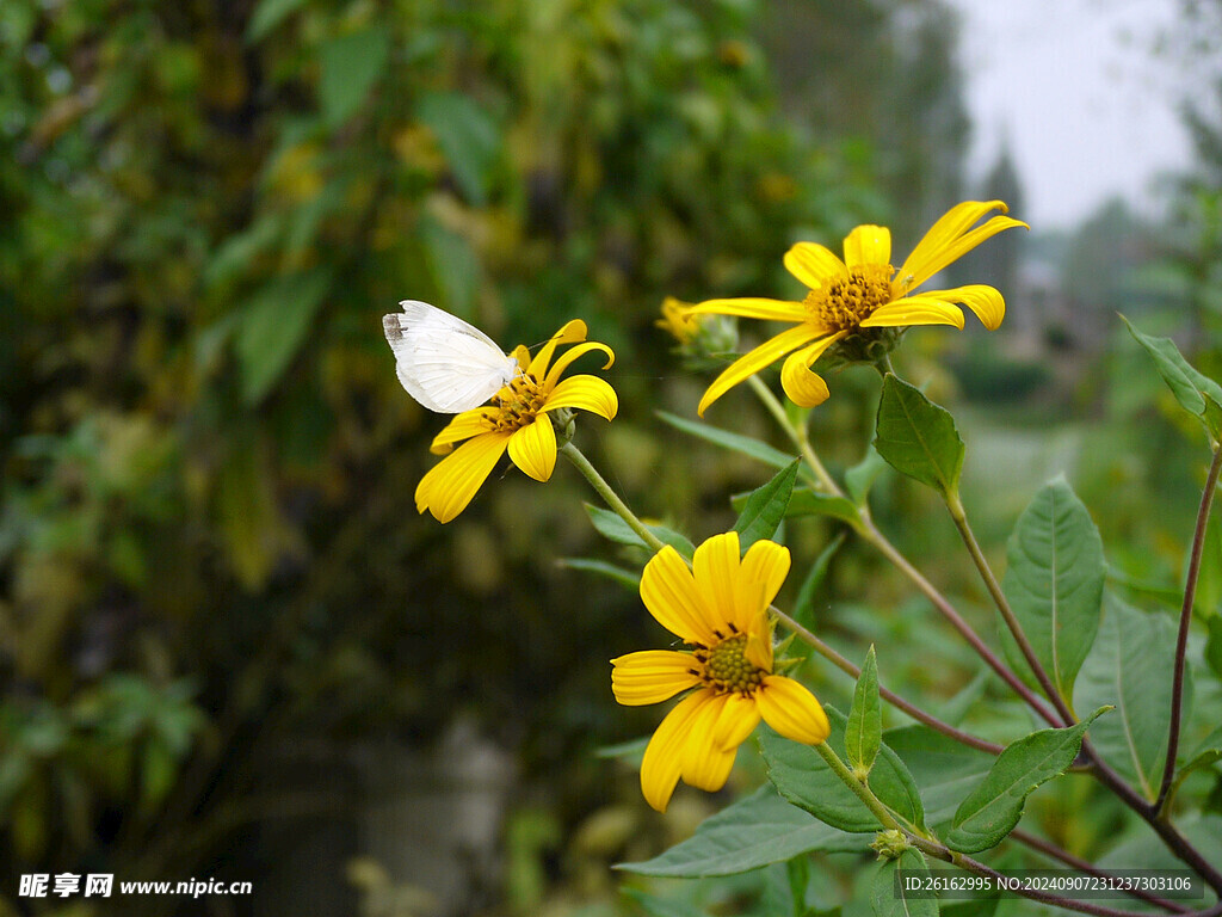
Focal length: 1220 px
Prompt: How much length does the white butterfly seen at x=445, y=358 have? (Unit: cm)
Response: 2.7 cm

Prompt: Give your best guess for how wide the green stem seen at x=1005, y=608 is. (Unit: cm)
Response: 0.2 cm

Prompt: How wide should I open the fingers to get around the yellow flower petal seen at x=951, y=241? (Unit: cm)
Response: 0.9 cm

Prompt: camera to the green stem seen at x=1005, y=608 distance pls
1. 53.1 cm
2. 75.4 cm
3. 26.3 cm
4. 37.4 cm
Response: 3

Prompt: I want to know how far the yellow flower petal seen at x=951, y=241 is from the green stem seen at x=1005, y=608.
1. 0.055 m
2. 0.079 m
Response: 2

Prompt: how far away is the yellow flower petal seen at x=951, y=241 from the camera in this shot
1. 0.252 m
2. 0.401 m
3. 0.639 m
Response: 1

